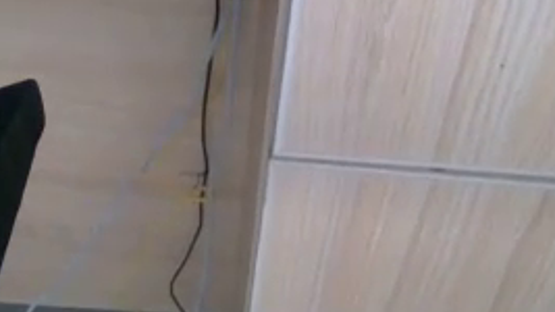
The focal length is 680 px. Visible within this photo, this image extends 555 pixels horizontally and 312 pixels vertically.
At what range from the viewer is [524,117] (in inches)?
15.40

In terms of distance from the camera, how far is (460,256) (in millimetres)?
447

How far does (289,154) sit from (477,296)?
0.17m

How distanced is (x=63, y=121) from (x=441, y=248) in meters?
0.63

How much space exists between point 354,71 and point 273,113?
0.184 ft

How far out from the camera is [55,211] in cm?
101.6

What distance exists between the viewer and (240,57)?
33.21 inches

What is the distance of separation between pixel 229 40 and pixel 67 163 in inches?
12.51

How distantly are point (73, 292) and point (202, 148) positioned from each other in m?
0.38

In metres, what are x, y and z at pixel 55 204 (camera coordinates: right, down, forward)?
(-0.337, 0.074, 1.009)

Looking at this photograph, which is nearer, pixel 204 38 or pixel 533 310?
pixel 533 310

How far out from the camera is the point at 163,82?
871 millimetres

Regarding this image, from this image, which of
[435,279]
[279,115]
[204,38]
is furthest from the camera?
[204,38]

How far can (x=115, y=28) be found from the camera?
82.6 centimetres

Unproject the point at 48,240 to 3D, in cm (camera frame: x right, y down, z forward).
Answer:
(-36.1, 13.3, 105.4)

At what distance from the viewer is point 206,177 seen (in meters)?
0.97

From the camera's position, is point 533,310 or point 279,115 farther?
point 533,310

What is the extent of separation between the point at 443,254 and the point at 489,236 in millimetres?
31

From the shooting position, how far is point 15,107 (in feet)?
0.37

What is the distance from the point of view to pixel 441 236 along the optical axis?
1.430 ft

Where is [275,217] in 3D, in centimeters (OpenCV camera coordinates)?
(-0.3, 3.8, 41.5)

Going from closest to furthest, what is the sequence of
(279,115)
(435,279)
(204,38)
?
1. (279,115)
2. (435,279)
3. (204,38)
